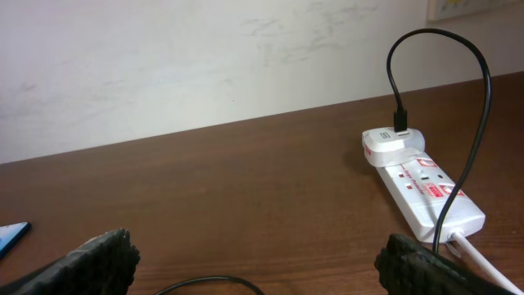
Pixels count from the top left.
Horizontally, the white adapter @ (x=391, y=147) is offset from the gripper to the right.
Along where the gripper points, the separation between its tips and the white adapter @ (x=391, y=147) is 0.23 metres.
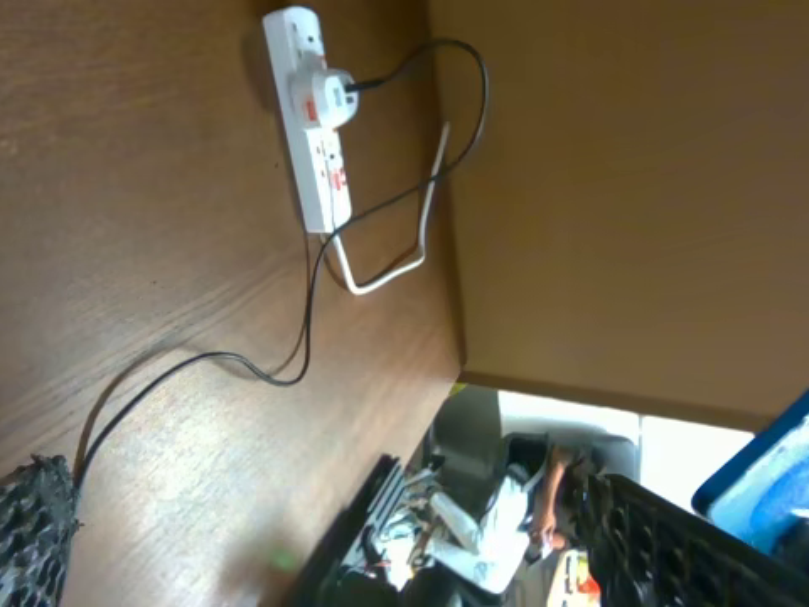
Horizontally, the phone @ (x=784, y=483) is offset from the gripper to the right.
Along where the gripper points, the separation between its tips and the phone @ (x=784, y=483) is 0.10 metres.
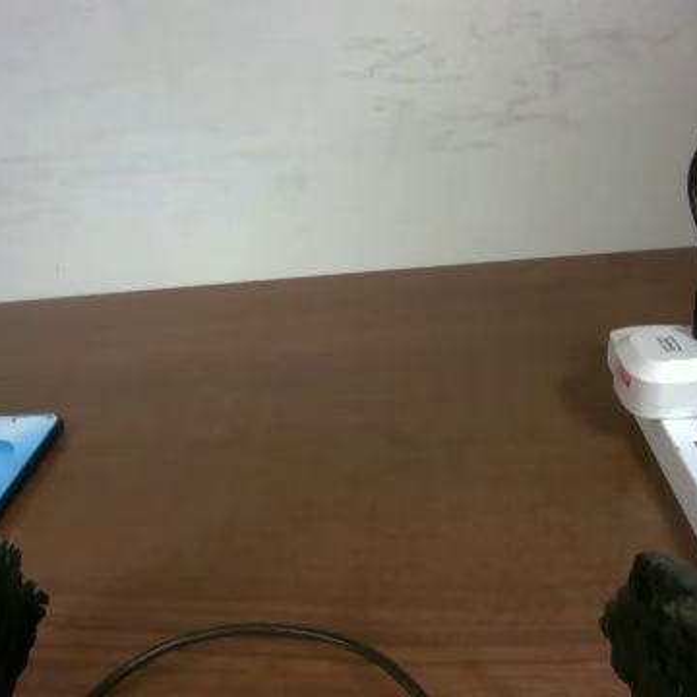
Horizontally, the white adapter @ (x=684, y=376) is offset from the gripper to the right.
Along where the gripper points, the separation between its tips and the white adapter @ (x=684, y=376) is 0.22 metres.
